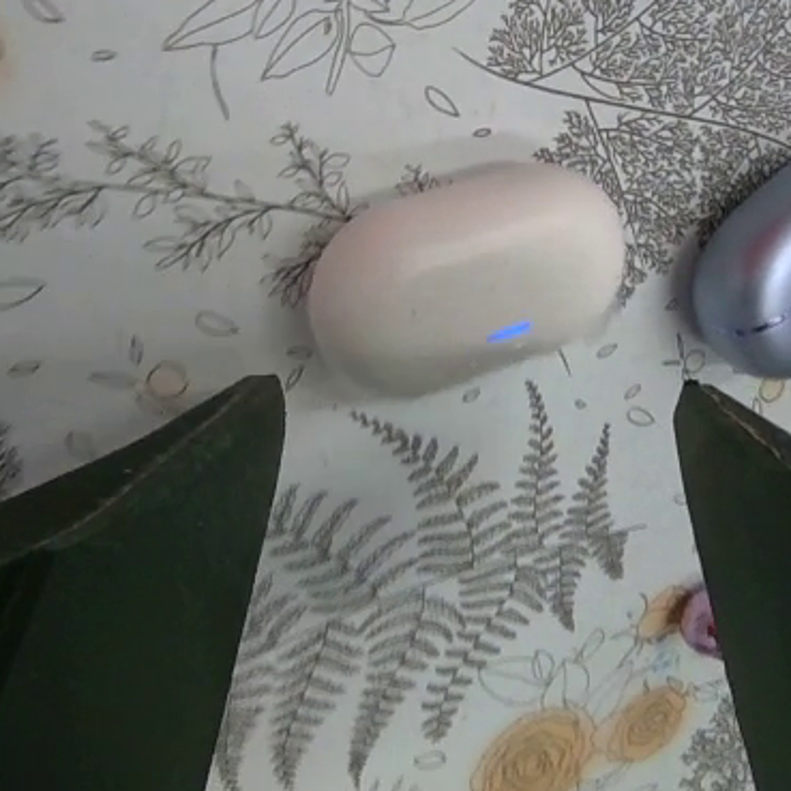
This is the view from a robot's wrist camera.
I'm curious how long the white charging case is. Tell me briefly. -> I'd guess 0.066 meters.
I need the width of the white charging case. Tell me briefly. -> Close to 0.037 meters.
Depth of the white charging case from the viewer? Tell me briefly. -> It's about 0.157 meters away.
